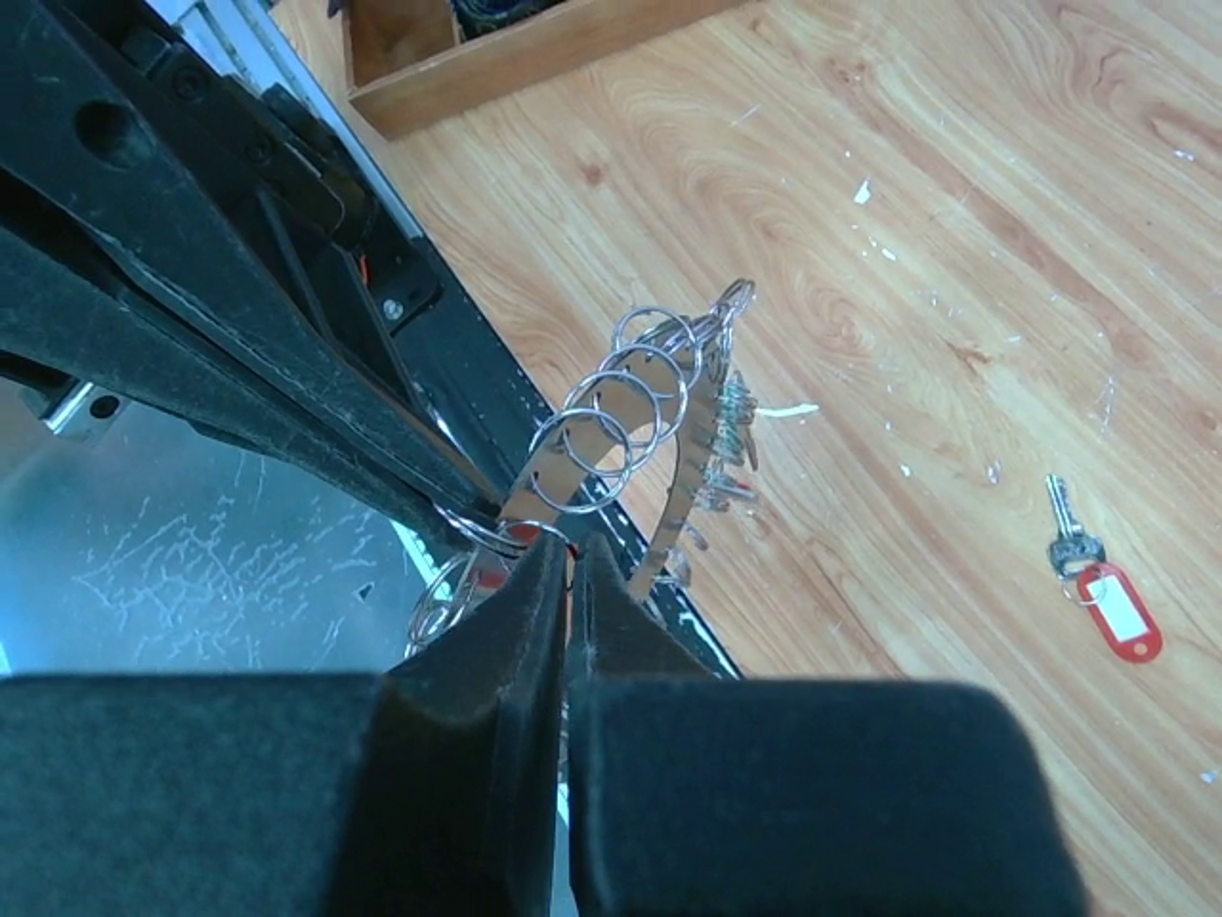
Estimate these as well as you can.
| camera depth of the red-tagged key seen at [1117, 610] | 0.354 m |
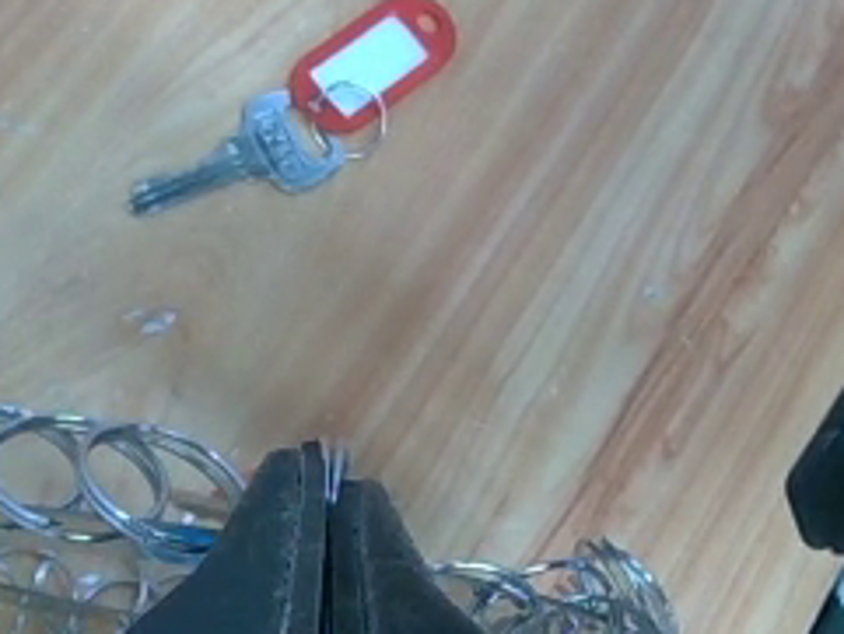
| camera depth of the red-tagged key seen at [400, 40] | 0.336 m |
